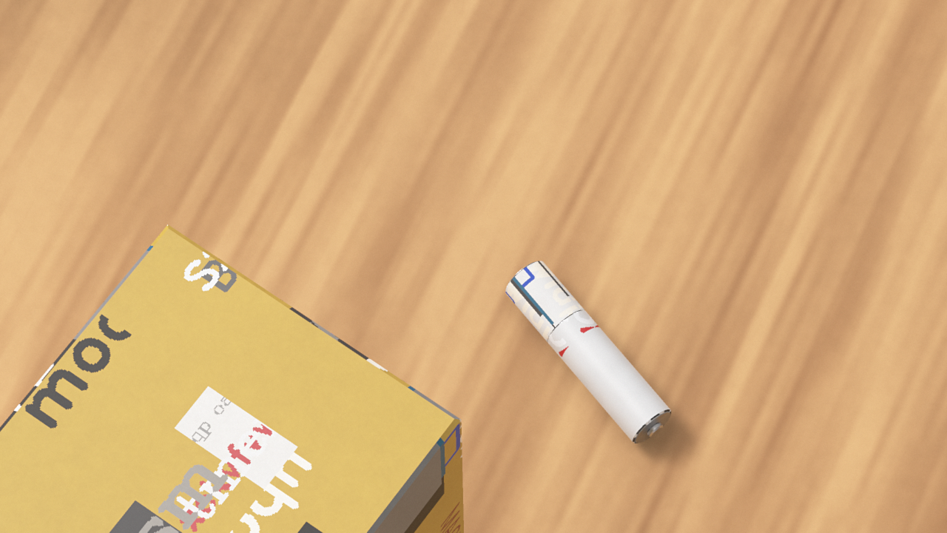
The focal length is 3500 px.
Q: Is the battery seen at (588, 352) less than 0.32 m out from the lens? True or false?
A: False.
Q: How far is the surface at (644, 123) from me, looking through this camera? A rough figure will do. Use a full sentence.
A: The surface at (644, 123) has a depth from the camera of 0.77 m.
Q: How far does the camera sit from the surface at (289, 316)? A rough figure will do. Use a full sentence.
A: Judging by eye, the surface at (289, 316) is 0.57 m from the camera.
